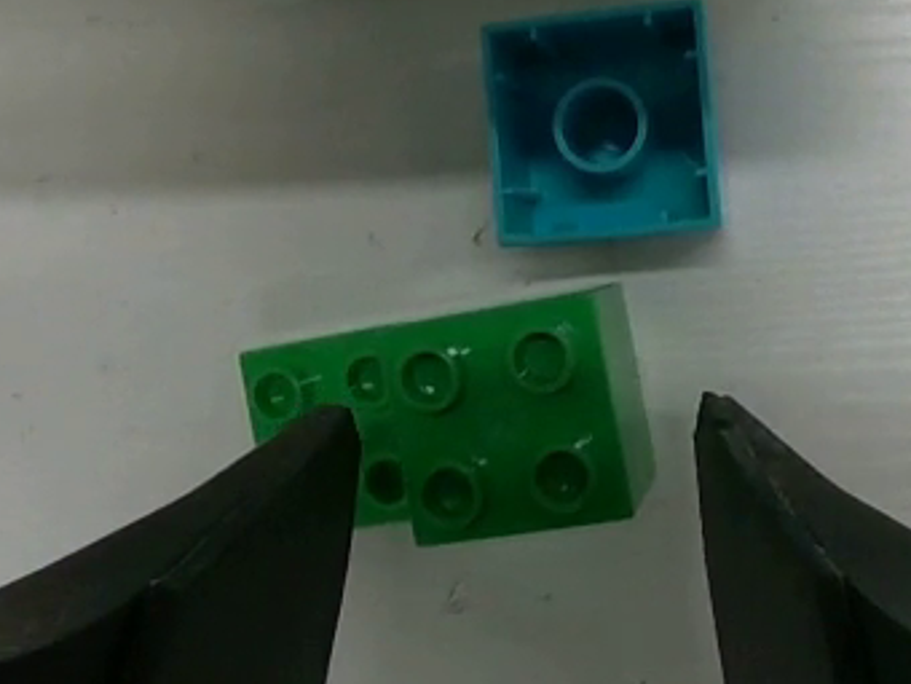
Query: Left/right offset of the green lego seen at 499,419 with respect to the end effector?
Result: 0.3cm to the left
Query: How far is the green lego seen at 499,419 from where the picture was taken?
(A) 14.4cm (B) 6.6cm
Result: A
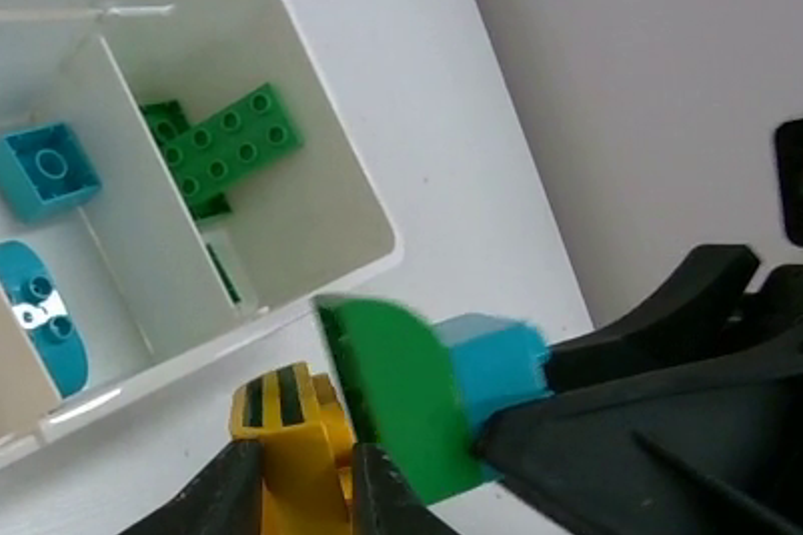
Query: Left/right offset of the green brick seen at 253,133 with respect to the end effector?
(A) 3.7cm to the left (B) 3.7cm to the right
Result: A
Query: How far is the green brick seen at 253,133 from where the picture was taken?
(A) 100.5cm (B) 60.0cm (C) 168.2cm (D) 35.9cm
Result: D
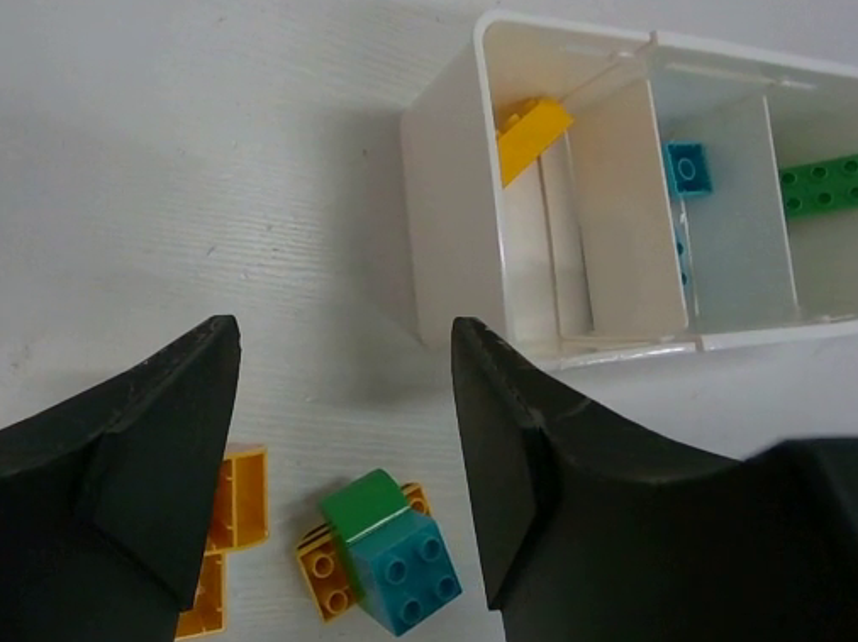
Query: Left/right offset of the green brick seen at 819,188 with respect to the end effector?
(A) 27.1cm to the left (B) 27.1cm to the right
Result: B
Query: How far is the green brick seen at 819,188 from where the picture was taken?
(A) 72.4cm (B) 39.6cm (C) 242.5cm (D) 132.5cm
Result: B
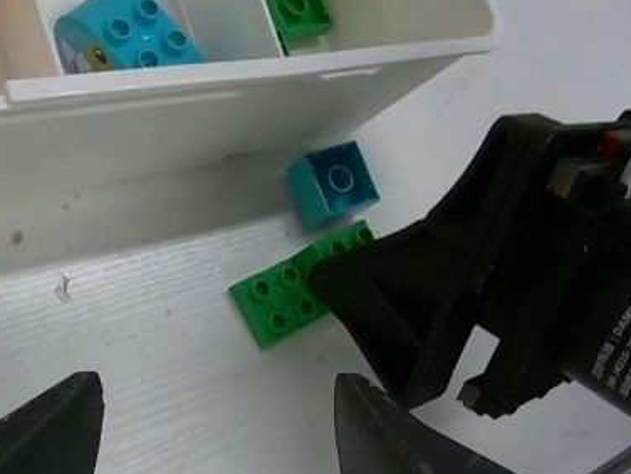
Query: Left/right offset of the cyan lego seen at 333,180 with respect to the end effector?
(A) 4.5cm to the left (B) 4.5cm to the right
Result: B
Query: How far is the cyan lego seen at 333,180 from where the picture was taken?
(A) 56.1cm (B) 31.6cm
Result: B
